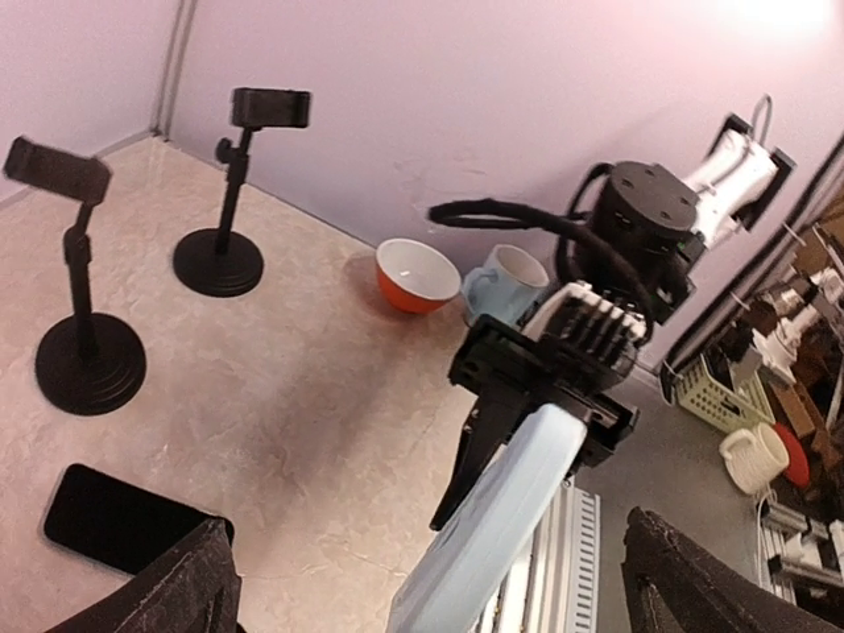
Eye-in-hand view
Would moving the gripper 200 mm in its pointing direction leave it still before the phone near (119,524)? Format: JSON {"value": false}
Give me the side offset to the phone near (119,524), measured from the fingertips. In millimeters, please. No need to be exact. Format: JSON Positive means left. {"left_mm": 228}
